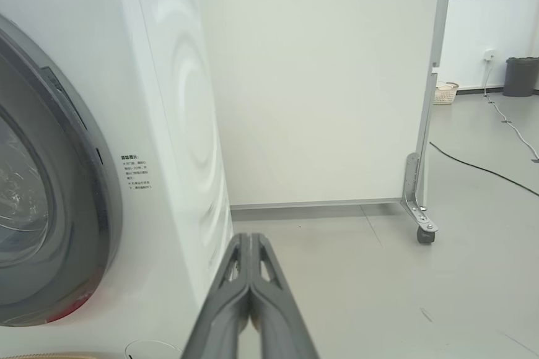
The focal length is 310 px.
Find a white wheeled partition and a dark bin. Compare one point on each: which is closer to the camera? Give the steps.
White wheeled partition: pixel (311, 96), depth ≈ 78.2 cm
Dark bin: pixel (521, 76), depth ≈ 208.3 cm
Depths: 78.2 < 208.3
Answer: white wheeled partition
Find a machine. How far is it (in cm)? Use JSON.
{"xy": [163, 147], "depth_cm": 33.7}
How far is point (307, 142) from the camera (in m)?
0.849
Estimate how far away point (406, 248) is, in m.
0.809
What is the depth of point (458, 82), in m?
2.375
